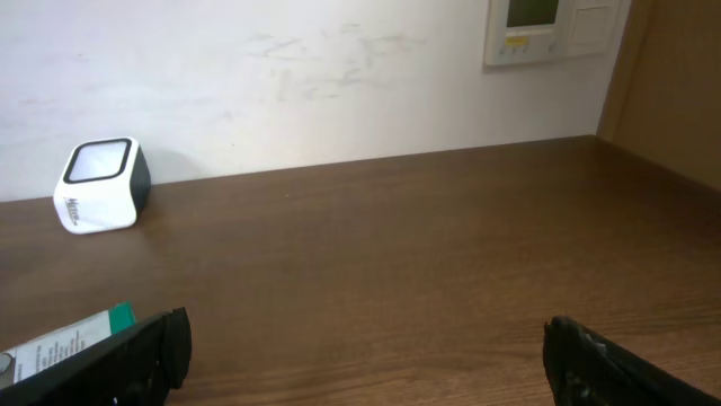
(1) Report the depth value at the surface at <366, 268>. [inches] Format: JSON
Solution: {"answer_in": 15.0}
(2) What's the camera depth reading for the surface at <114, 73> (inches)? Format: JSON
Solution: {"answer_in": 20.3}
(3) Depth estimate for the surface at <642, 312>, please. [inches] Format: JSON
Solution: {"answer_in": 12.3}
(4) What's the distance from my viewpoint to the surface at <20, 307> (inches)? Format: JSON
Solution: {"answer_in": 14.2}
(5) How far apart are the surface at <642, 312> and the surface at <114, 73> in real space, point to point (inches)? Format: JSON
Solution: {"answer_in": 27.0}
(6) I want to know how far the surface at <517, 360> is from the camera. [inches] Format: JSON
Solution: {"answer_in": 10.9}
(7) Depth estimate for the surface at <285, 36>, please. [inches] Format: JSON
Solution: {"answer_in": 20.7}
